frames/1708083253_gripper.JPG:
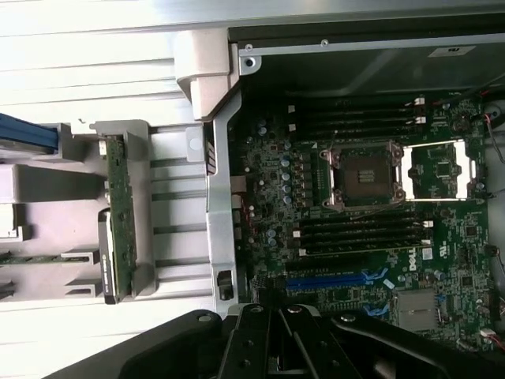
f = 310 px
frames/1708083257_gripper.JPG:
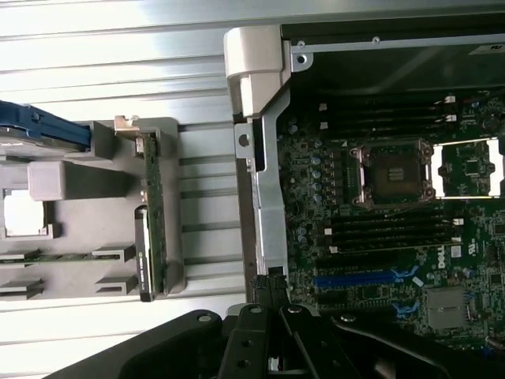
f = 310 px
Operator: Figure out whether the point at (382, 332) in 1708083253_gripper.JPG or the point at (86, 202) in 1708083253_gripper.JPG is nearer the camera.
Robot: Looks like the point at (382, 332) in 1708083253_gripper.JPG.
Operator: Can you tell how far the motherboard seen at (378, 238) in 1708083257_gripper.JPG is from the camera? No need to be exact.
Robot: Roughly 352 mm from the viewpoint.
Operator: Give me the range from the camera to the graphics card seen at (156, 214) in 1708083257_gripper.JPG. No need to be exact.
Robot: Roughly 306 mm from the viewpoint.
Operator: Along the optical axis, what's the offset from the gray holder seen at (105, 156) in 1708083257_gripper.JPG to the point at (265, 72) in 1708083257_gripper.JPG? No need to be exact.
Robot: Just about -142 mm.
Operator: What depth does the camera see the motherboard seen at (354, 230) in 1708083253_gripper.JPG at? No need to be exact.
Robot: I'd say 352 mm.
